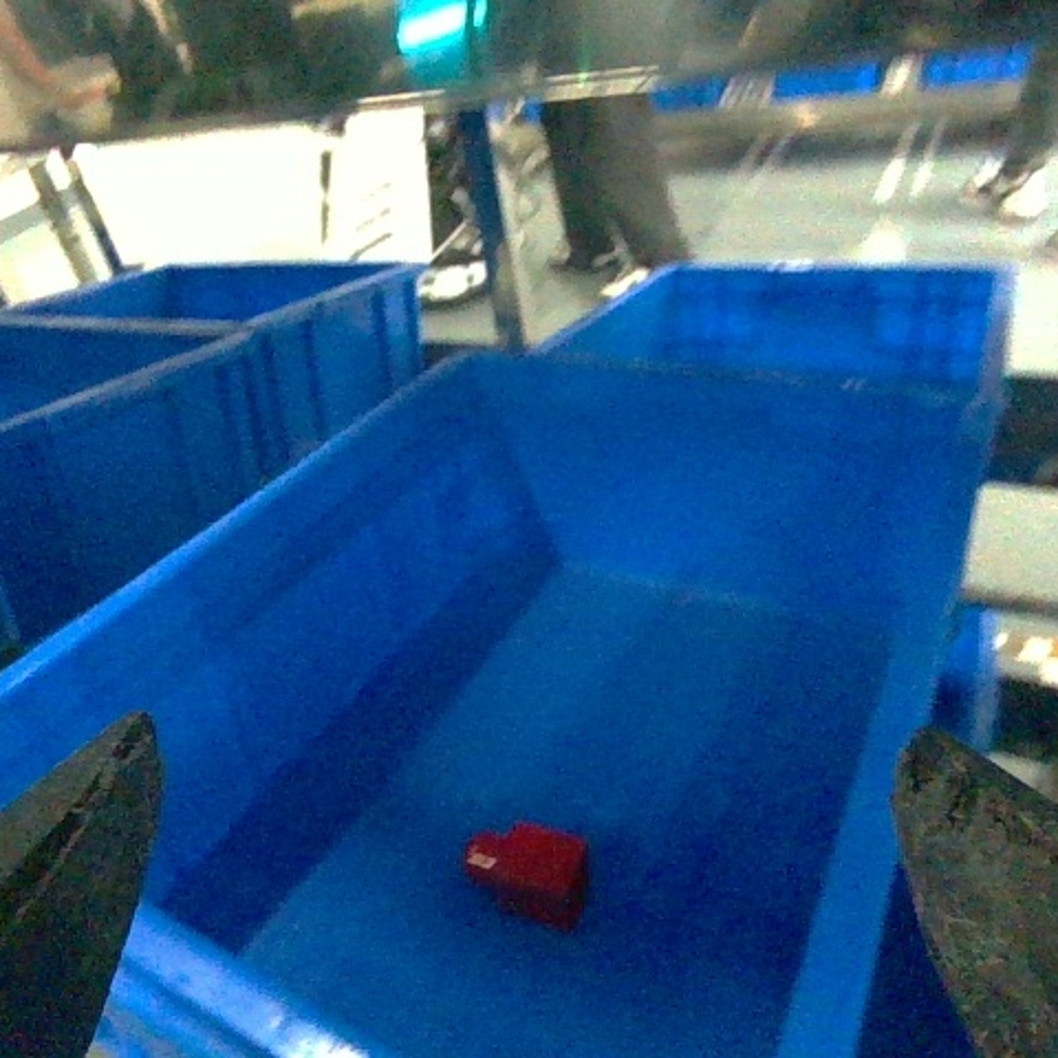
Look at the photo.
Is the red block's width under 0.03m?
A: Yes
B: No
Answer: B
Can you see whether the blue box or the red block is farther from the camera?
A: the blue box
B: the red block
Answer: A
